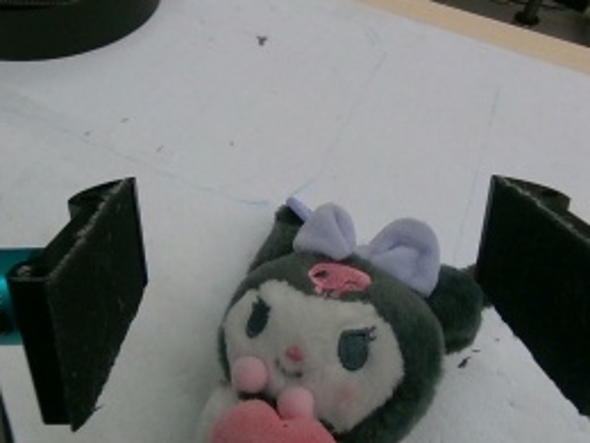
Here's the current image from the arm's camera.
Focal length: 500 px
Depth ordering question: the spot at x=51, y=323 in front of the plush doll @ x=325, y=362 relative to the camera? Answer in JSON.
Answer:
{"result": true}
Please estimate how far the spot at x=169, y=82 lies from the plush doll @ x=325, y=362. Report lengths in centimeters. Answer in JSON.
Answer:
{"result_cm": 19.9}
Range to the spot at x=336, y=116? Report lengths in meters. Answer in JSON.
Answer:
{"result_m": 0.268}
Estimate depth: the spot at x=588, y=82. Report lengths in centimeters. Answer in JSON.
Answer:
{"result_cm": 31.4}
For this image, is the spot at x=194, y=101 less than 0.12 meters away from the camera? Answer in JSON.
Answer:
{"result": false}
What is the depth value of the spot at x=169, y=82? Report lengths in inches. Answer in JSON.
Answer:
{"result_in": 10.7}
